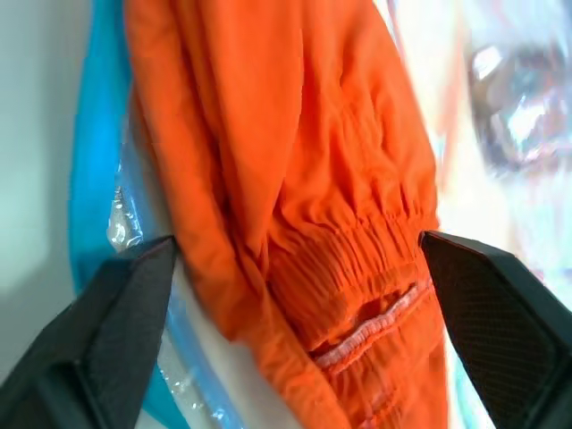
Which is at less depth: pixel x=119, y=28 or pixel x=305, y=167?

Pixel x=119, y=28.

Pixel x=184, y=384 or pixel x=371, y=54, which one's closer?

Pixel x=184, y=384.

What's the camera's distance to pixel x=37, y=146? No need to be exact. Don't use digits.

Eight centimetres.

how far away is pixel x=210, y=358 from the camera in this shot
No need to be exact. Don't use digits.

Ten centimetres.

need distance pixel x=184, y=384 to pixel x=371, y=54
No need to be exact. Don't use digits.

Fifteen centimetres.

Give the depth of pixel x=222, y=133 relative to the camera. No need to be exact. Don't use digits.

Nine centimetres.

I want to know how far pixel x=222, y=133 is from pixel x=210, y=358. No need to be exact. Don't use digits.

Six centimetres.

